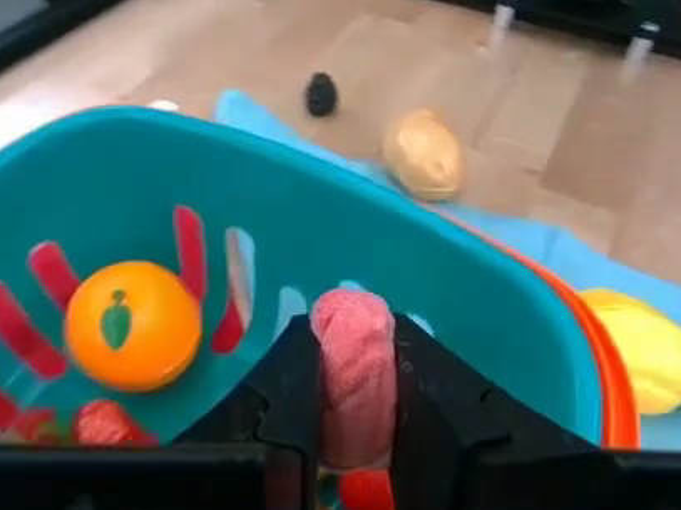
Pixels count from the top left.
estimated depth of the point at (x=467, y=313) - 18.2cm
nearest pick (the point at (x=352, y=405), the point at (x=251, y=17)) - the point at (x=352, y=405)
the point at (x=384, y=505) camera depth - 18.1cm
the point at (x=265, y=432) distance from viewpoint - 6.2cm
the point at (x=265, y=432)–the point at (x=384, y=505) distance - 13.7cm
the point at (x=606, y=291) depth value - 23.9cm
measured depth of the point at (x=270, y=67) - 41.5cm
